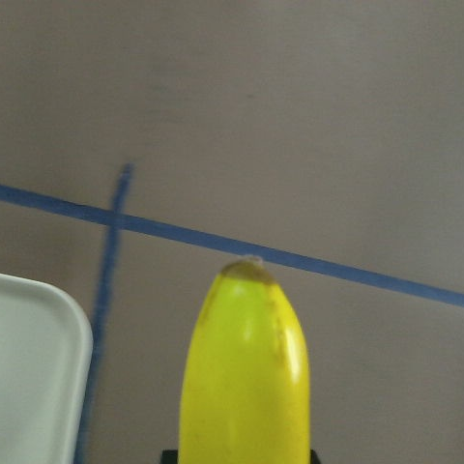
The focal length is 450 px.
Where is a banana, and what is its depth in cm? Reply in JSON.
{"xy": [244, 415], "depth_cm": 11.5}
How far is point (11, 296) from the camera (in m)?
0.231
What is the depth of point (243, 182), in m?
0.250
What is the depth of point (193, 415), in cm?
12.3
